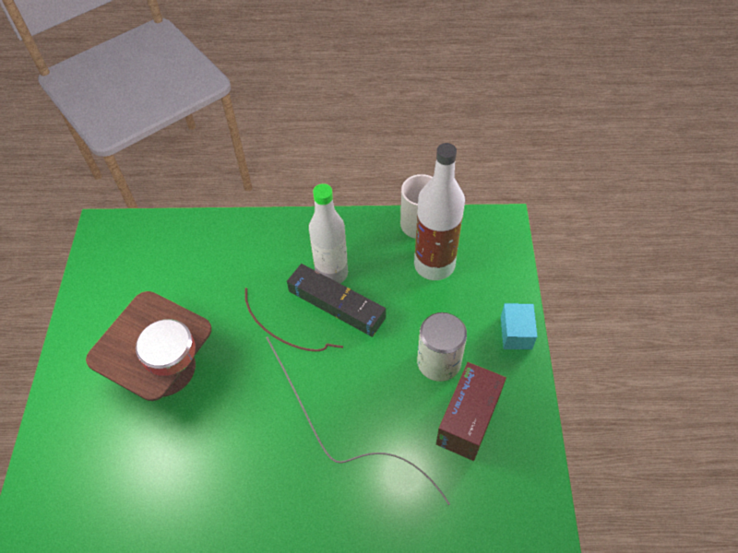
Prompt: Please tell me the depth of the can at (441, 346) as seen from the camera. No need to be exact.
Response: approximately 108 centimeters

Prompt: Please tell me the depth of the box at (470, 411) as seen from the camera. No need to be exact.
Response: approximately 106 centimeters

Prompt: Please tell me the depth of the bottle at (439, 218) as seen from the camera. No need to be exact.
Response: approximately 113 centimeters

